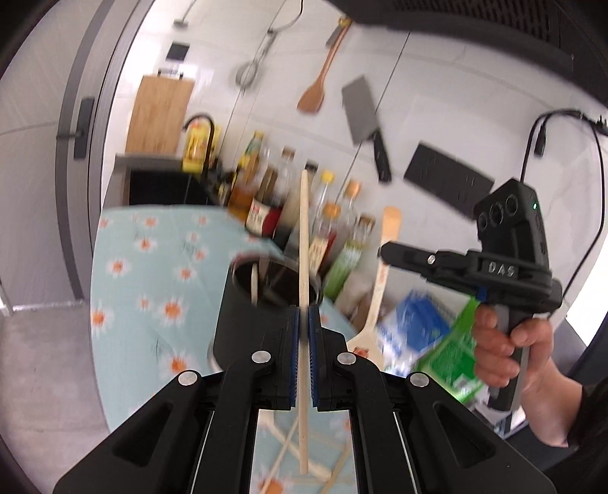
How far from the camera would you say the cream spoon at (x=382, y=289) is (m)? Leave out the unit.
0.185
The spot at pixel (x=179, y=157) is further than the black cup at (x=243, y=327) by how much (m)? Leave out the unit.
0.701
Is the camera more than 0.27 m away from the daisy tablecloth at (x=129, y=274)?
Yes
